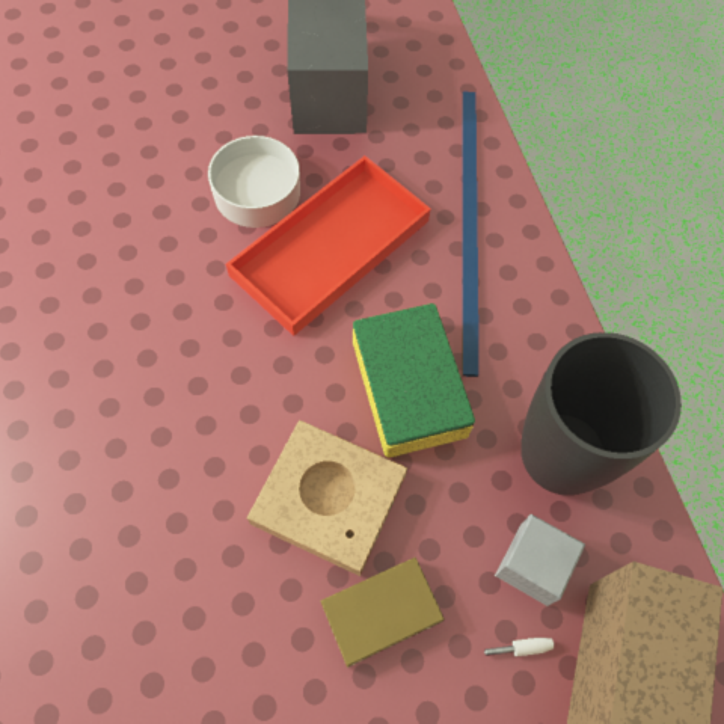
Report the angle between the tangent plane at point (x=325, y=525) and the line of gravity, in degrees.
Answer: 90 deg
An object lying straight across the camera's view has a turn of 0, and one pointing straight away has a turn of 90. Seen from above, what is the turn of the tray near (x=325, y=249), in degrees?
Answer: 45 deg
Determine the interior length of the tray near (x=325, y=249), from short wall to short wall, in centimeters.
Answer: 13.5cm
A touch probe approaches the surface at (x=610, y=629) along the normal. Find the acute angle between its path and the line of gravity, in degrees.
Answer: 90 deg
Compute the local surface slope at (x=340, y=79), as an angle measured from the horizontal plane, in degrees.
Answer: 90 deg
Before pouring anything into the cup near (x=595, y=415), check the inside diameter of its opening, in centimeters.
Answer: 6.8cm
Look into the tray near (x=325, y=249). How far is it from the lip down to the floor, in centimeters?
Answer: 1.4cm
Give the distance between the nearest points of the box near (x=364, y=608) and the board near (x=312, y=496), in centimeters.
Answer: 0.5cm
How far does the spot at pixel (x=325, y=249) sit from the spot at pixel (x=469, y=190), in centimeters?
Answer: 12.3cm
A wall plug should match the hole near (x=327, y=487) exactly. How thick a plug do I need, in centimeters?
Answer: 3.5cm
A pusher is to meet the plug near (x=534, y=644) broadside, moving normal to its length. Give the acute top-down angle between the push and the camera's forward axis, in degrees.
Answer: 6 deg
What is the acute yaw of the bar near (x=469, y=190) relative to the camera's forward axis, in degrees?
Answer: 2 deg
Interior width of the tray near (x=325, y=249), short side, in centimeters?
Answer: 6.4cm
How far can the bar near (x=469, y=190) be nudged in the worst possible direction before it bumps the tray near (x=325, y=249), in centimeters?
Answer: 2.6cm
